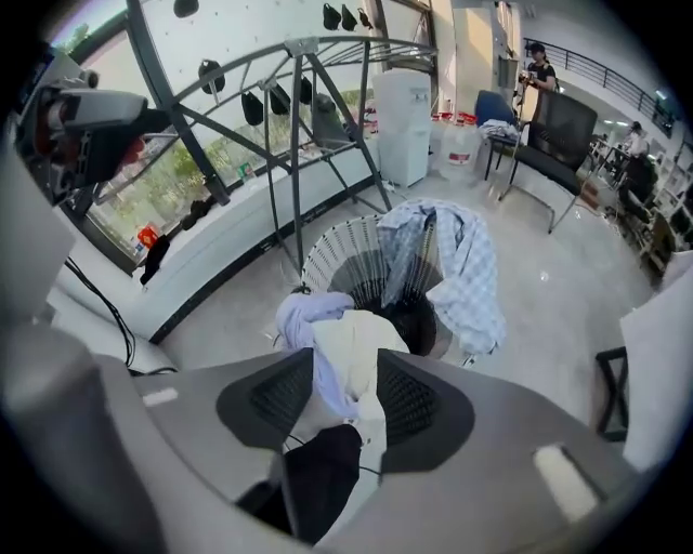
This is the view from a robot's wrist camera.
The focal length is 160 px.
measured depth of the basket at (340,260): 53.7 centimeters
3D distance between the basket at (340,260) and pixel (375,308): 29.0 centimeters
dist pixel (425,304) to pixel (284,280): 73.4 centimeters
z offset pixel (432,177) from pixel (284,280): 35.0 centimeters
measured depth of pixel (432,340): 49.5 centimeters
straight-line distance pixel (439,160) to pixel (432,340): 148.2 centimeters
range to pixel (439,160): 118.0 centimeters
